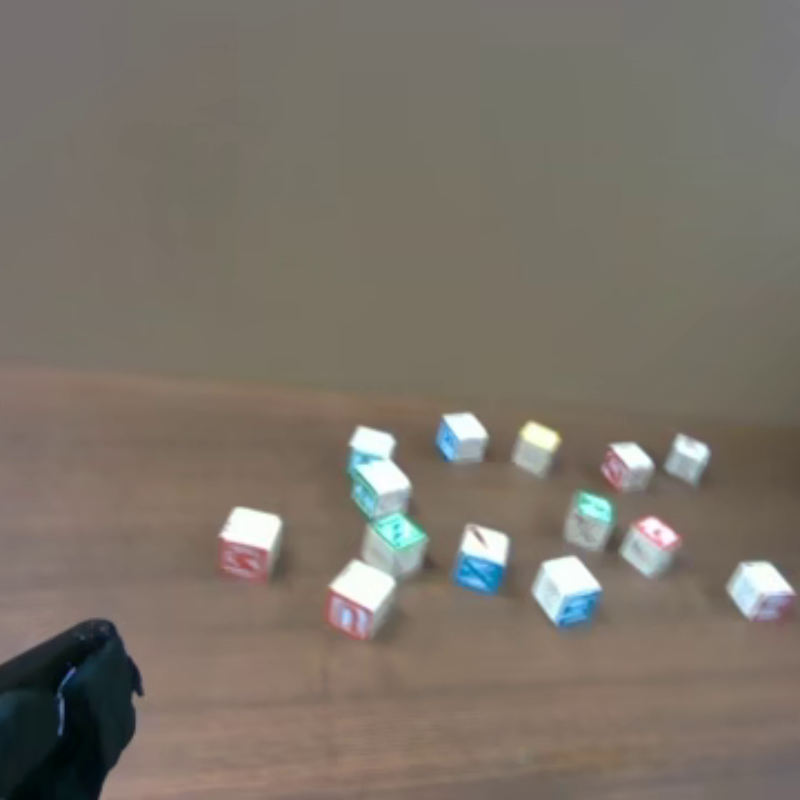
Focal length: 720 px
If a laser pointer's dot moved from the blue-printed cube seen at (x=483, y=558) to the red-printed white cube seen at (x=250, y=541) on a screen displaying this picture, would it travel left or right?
left

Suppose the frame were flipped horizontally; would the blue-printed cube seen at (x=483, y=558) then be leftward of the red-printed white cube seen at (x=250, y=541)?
yes

